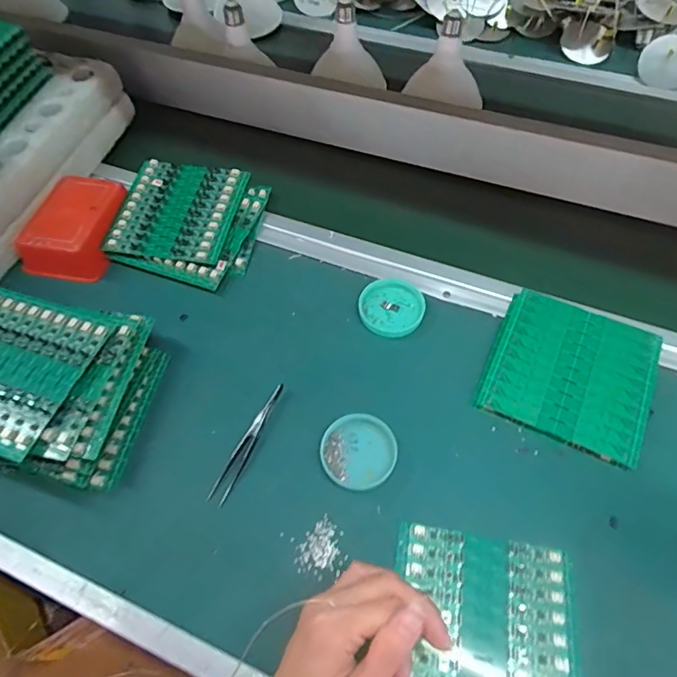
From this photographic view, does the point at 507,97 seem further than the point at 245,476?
Yes

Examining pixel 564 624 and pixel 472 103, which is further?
pixel 472 103

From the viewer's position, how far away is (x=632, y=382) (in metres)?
0.453

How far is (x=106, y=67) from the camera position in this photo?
69.1 cm

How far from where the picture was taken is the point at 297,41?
932 millimetres

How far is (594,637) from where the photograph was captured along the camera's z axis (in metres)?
0.367

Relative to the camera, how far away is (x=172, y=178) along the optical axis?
61.5 centimetres

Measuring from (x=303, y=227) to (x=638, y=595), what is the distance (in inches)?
18.66

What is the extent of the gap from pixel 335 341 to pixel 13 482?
31.8cm

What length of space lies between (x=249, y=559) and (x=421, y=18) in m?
0.870

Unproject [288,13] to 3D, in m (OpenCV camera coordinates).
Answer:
(-0.088, -0.577, 0.877)

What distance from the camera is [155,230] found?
568 mm

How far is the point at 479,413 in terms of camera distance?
0.457m

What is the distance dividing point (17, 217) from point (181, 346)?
254mm

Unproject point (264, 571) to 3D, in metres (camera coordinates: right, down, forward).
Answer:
(-0.058, 0.183, 0.392)

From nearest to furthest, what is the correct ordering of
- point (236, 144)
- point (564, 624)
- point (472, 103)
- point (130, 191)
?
point (564, 624)
point (130, 191)
point (472, 103)
point (236, 144)

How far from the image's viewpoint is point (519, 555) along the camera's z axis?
15.38 inches

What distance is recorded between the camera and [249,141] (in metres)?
0.825

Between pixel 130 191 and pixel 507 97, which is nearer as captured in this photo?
pixel 130 191

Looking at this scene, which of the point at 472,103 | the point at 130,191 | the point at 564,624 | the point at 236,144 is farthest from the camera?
the point at 236,144

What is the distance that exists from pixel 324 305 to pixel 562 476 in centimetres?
27.9

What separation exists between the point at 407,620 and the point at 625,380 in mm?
308

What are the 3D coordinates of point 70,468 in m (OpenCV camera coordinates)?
(-0.223, 0.108, 0.416)
